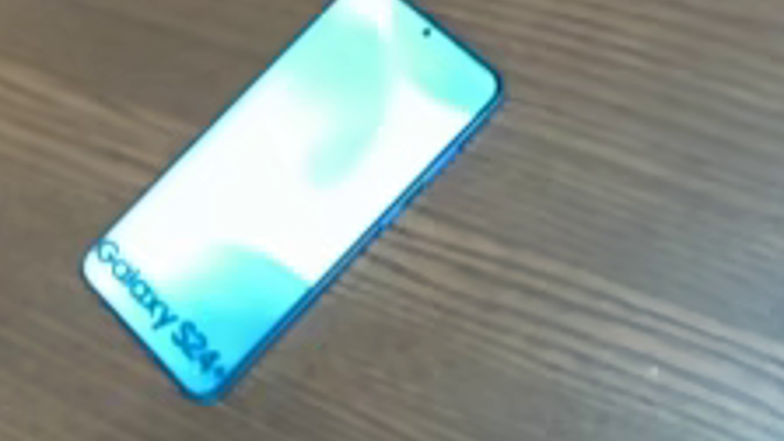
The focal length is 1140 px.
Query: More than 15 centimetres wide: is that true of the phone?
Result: no
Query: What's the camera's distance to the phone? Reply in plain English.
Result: About 41 centimetres.
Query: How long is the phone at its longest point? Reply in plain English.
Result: It measures roughly 16 centimetres.
